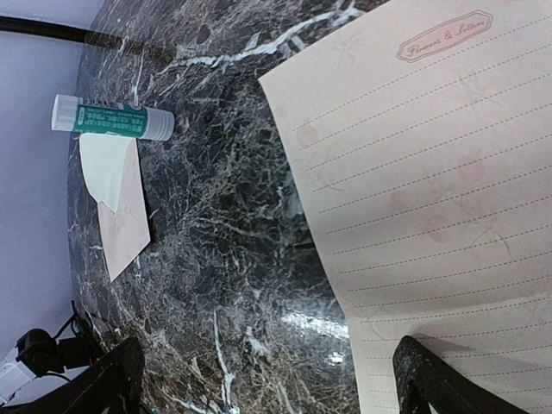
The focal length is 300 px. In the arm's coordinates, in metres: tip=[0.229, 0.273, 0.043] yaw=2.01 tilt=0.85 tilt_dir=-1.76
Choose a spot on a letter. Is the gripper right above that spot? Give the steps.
Letter: pixel (414, 190)
Where the gripper would land: (324, 327)
Gap right in the image ~ 0.037 m
Gap up in the image ~ 0.058 m
Image right, in the arm's axes = (cos(yaw), sin(yaw)) = (cos(2.01), sin(2.01)) = (-0.425, 0.905)
Image up, in the arm's axes = (-sin(yaw), cos(yaw)) = (-0.905, -0.425)
Move = gap right * image right + gap up * image up = 0.037 * (-0.425, 0.905) + 0.058 * (-0.905, -0.425) = (-0.068, 0.009) m
Target = tip + move = (0.229, 0.273) + (-0.068, 0.009) = (0.161, 0.282) m
Length of the move = sqrt((-0.068)**2 + 0.009**2) = 0.069 m
Lined up (within 0.02 m)? 0.069 >= 0.02, so no
